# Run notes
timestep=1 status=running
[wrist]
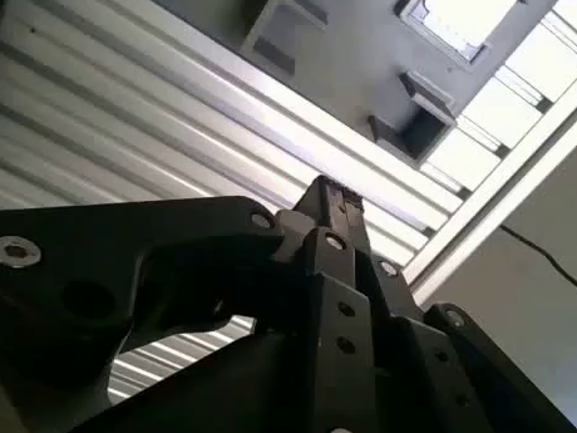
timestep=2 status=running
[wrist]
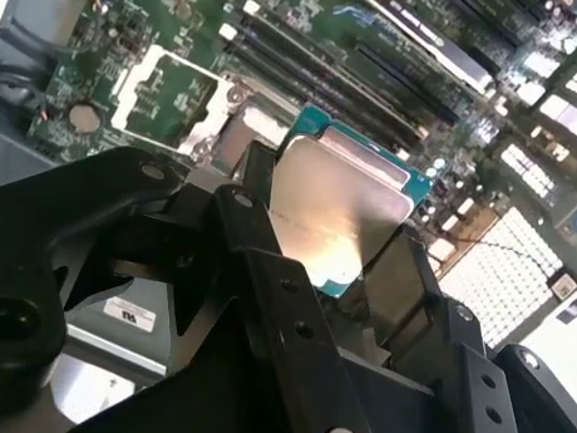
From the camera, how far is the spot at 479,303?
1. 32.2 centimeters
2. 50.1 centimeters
1. 32.2 centimeters
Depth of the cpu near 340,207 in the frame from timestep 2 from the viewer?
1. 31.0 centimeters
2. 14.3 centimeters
2. 14.3 centimeters
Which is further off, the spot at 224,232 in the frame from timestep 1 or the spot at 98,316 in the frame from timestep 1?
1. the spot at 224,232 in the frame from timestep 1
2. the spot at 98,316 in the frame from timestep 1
1. the spot at 224,232 in the frame from timestep 1
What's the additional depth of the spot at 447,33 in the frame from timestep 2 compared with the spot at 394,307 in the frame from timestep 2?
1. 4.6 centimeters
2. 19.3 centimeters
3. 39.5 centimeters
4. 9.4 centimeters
2. 19.3 centimeters
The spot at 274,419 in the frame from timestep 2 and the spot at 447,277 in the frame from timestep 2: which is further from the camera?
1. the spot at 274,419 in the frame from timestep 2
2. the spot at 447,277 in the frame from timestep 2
2. the spot at 447,277 in the frame from timestep 2
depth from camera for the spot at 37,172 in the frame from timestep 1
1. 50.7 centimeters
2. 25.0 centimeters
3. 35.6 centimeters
3. 35.6 centimeters
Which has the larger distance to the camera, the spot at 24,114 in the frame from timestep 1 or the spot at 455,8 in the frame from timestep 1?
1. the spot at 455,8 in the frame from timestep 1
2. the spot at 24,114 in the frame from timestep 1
2. the spot at 24,114 in the frame from timestep 1
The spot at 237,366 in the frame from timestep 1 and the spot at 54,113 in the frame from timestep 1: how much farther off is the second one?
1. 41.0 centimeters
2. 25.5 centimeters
2. 25.5 centimeters
